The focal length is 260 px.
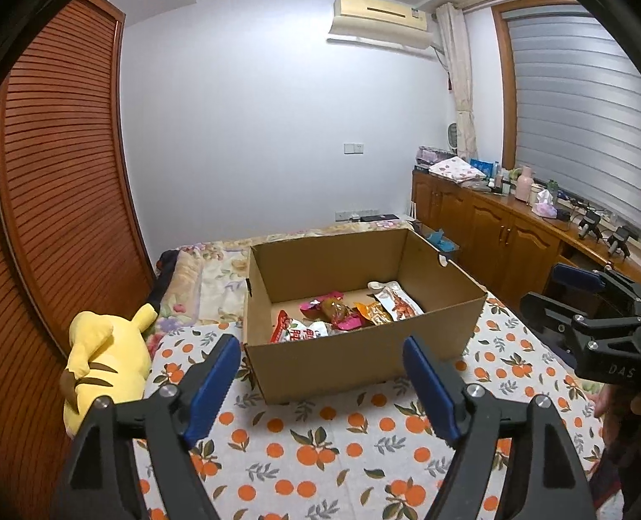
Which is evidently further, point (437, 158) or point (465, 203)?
point (437, 158)

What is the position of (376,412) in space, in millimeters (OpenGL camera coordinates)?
(70, -190, -277)

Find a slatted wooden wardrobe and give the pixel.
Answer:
[52,222]

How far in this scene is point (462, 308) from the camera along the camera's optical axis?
276mm

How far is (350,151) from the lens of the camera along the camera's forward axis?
201.0 cm

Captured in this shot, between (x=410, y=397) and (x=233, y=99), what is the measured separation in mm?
2072

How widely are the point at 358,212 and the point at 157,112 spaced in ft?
6.414

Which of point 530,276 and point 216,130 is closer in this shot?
point 530,276

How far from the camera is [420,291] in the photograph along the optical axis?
44.2 cm

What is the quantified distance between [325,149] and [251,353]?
1.991 m

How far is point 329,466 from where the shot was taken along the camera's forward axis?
215mm

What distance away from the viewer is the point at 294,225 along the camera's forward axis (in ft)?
7.246

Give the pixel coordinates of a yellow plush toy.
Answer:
[107, 364]

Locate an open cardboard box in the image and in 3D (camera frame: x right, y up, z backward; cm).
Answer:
(358,364), at (4.4, -12.1, -28.0)

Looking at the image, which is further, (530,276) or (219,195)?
(219,195)

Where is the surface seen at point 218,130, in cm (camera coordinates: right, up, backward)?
(-78.1, 99.5, -169.0)

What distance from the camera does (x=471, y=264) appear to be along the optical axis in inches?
64.90

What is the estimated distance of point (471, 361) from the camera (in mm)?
329

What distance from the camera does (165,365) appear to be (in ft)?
1.113

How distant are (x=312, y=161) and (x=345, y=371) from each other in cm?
194.4
